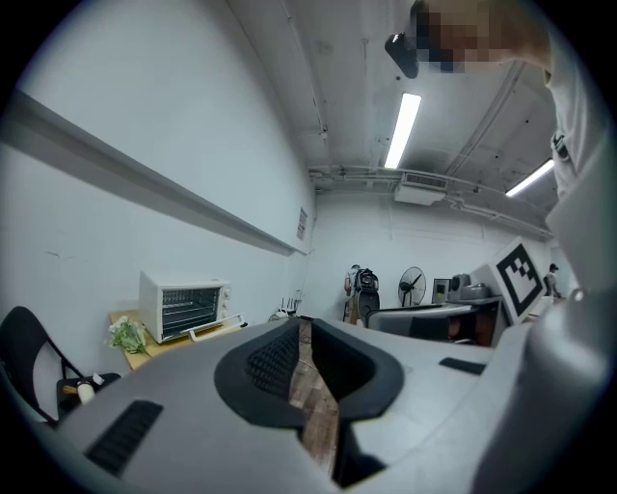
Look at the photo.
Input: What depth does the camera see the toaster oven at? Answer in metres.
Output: 0.69 m
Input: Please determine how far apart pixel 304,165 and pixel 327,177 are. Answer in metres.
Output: 0.59 m
